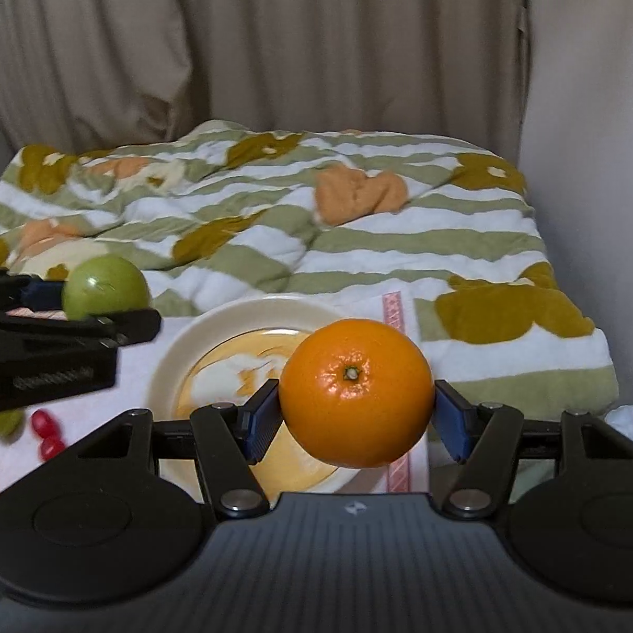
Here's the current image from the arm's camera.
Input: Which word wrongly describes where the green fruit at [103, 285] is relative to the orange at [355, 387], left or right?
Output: right
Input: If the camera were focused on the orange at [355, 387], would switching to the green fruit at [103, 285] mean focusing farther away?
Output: yes
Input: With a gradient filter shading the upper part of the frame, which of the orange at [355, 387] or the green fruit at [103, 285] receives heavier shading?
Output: the green fruit
